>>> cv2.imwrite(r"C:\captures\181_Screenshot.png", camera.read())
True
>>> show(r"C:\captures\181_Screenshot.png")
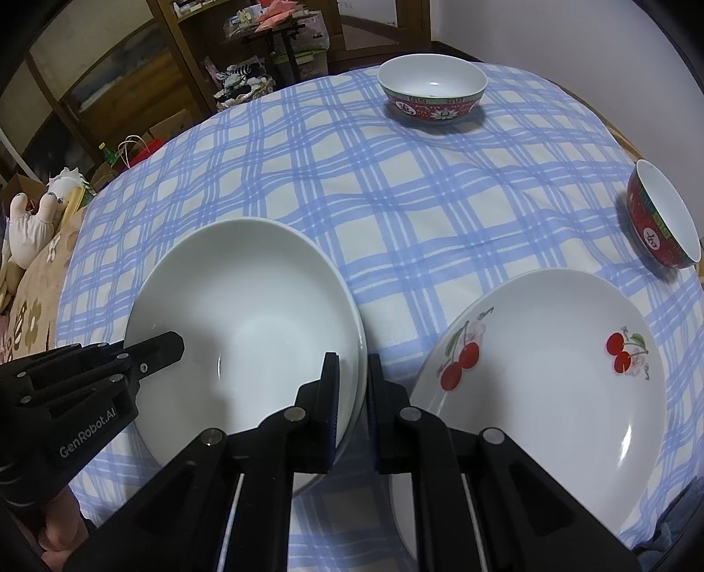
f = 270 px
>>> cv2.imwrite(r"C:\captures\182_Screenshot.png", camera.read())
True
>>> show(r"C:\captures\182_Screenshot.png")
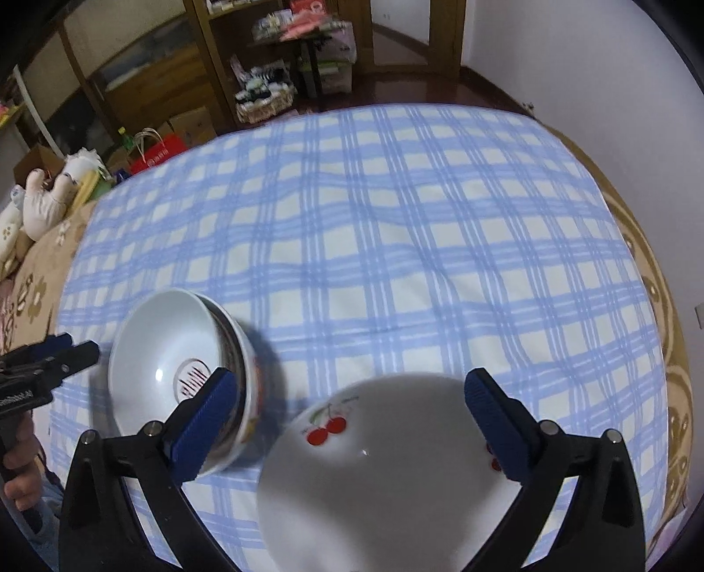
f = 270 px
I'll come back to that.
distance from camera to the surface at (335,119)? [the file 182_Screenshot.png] 0.334 metres or so.
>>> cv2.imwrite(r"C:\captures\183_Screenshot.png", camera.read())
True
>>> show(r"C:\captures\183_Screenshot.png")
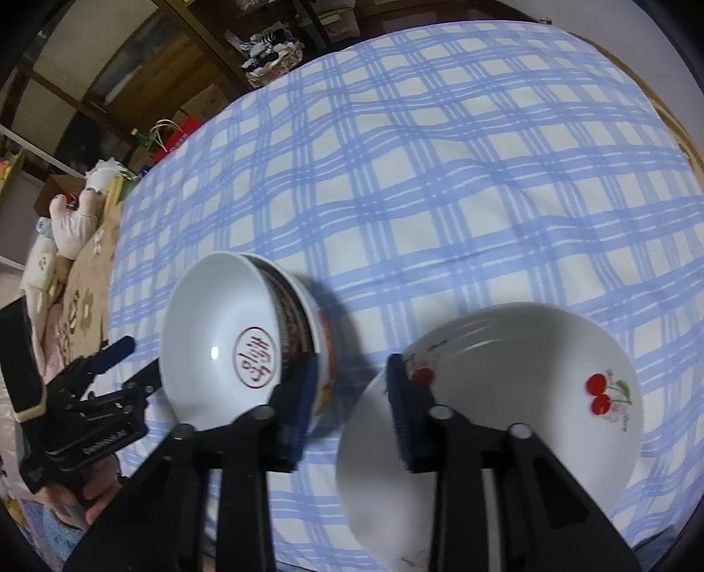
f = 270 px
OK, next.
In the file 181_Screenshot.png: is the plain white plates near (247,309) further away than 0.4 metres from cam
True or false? false
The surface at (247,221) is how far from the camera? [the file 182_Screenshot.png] Maybe 0.264 metres.
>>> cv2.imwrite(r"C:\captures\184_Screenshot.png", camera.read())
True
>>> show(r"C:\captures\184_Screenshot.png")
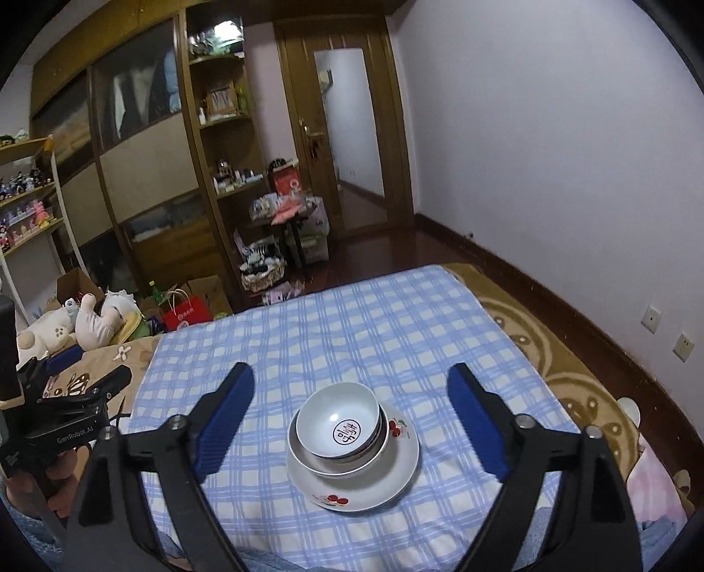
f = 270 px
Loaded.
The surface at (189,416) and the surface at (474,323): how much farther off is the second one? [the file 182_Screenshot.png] Roughly 0.120 metres farther from the camera.
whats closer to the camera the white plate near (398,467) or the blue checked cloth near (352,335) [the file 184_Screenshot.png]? The white plate, I think.
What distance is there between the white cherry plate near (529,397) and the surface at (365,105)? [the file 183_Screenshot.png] The distance is about 0.274 metres.
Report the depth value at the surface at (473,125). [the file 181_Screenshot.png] Its depth is about 0.221 metres.
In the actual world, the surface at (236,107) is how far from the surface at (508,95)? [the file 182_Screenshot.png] 1.525 metres
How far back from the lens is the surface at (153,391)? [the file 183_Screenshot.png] 0.138 metres.
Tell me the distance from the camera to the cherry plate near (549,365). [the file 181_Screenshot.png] Looks like 0.126 metres.
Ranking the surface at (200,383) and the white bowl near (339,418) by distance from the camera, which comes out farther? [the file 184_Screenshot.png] My answer is the surface at (200,383).
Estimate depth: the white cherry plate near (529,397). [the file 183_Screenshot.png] Around 0.124 metres.
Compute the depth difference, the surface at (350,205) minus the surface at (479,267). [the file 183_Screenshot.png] I'd say 0.041 metres.
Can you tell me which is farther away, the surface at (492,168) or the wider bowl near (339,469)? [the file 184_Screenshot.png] The surface at (492,168), by depth.
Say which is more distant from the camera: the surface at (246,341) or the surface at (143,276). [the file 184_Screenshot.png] The more distant is the surface at (143,276).
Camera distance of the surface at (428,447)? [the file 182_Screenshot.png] Its depth is about 0.156 metres.
